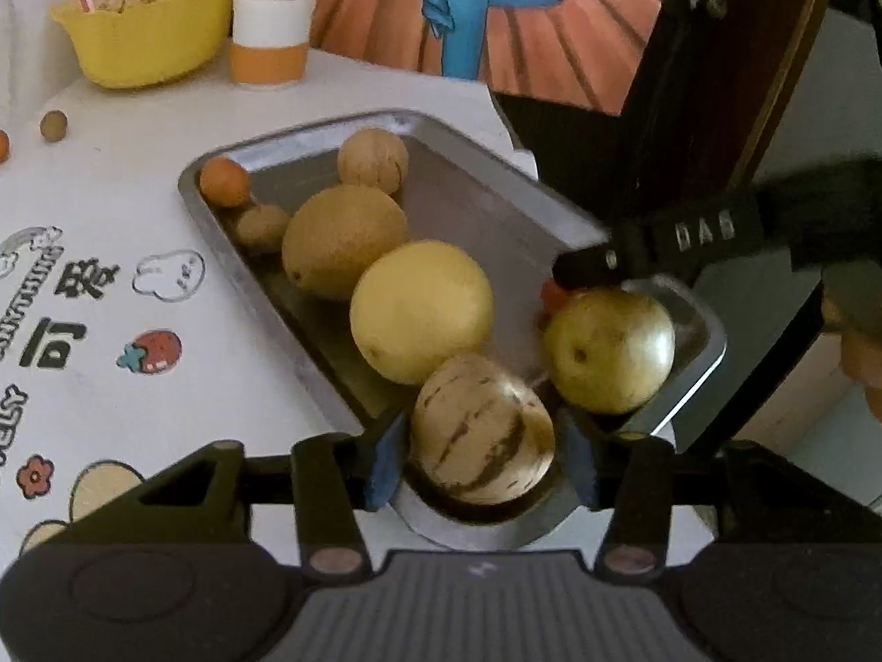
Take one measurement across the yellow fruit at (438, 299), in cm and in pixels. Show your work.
True size ≈ 5.7 cm
Edge pixels: (356, 346), (485, 273)
Size in pixels = √((485 − 356)² + (346 − 273)²) = 148 px
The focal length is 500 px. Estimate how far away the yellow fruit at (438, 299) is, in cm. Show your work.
Distance = focal length × true size / size in pixels = 500 × 5.7 / 148 = 19.3 cm
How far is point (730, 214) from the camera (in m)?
0.12
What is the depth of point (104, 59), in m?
0.32
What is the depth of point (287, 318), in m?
0.22
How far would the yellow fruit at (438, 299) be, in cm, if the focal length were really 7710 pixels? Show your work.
Distance = focal length × true size / size in pixels = 7710 × 5.7 / 148 = 296.9 cm
